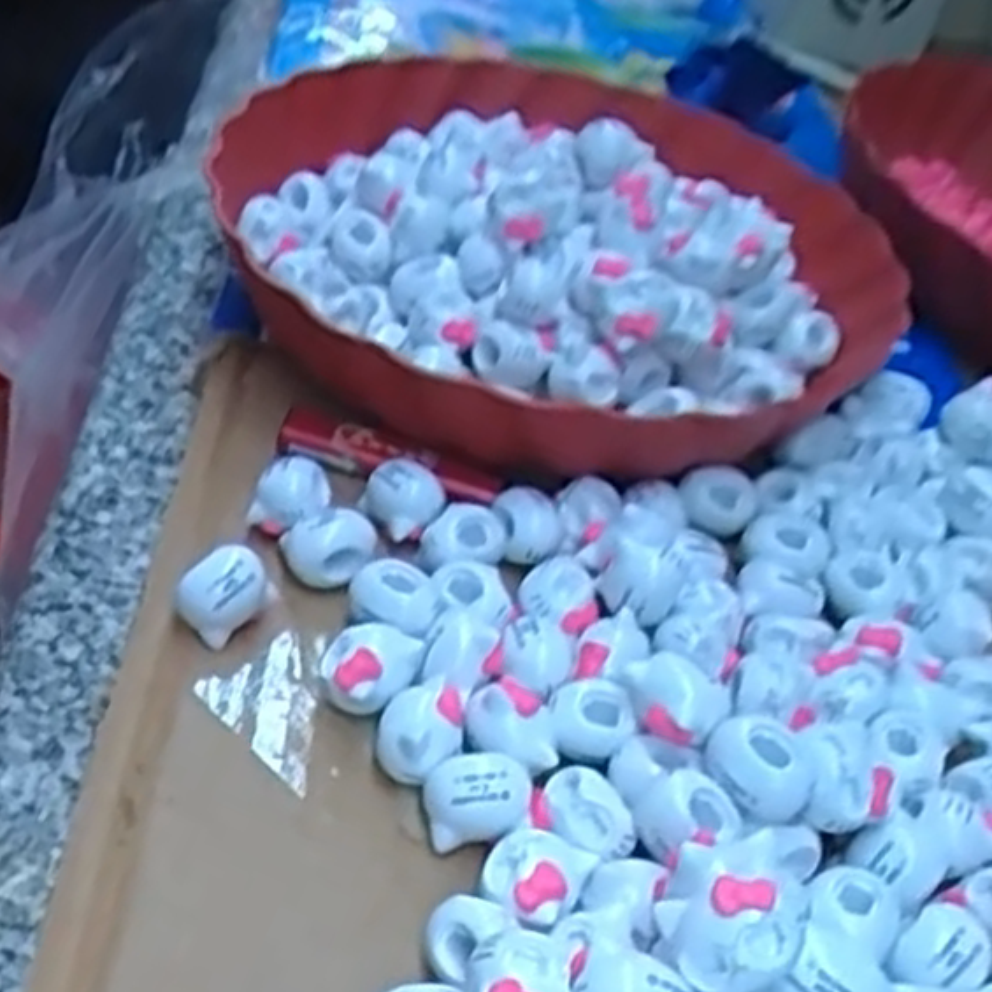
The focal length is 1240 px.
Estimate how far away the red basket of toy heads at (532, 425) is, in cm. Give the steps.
Edges: (207, 163), (892, 352)
Actual size ≈ 25.7 cm
Size in pixels = √((892 - 207)² + (352 - 163)²) = 711 px
Distance = focal length · actual size / size in pixels = 1240 · 25.7 / 711 = 44.8 cm
